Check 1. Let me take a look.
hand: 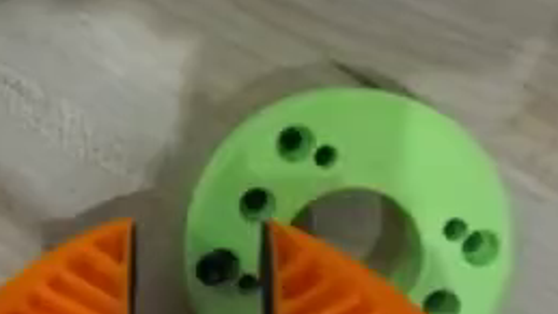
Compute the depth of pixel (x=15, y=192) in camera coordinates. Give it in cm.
Pixel (x=15, y=192) sits about 22.0 centimetres away.
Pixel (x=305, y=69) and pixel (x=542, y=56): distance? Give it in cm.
approx 6.6 centimetres
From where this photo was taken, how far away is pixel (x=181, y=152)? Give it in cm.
About 22.5 centimetres from the camera.
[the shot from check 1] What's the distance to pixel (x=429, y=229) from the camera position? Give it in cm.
Close to 21.4 centimetres.
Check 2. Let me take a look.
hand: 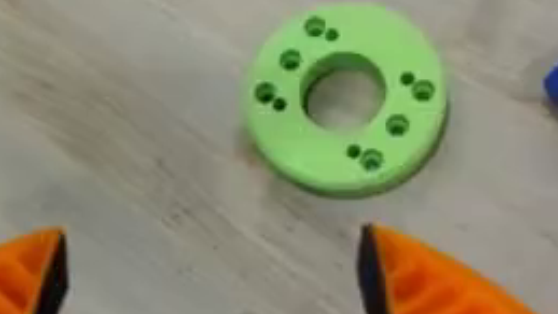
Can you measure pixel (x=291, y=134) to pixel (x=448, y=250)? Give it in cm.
Estimated: 8.6 centimetres.
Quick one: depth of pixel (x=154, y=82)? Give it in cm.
39.4 centimetres, roughly.
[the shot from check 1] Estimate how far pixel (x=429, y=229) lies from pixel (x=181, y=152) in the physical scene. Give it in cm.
Approximately 7.1 centimetres.
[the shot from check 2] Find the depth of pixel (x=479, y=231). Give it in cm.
I'd say 35.6 centimetres.
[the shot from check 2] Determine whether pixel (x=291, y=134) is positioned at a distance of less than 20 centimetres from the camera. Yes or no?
No.
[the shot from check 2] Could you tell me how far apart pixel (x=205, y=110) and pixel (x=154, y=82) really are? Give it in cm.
Roughly 3.1 centimetres.
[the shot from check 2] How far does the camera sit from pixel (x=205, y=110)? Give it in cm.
That's 38.6 centimetres.
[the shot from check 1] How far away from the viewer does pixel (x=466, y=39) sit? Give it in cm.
23.0 centimetres from the camera.
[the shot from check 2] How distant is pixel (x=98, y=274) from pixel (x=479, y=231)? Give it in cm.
Just about 17.5 centimetres.
